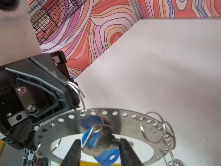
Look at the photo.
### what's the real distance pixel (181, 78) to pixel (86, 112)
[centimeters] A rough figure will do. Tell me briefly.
The segment joining pixel (181, 78) and pixel (86, 112) has a length of 33 centimeters.

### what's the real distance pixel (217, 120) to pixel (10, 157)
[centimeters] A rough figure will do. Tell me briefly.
The segment joining pixel (217, 120) and pixel (10, 157) has a length of 78 centimeters.

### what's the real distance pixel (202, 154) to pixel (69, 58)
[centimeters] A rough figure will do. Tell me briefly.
The segment joining pixel (202, 154) and pixel (69, 58) has a length of 65 centimeters.

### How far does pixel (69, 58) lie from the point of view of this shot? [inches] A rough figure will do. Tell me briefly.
From the viewpoint of this photo, pixel (69, 58) is 26 inches away.

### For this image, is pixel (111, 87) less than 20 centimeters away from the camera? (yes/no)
No.

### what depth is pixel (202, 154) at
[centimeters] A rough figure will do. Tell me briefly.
The range from the camera to pixel (202, 154) is 22 centimeters.

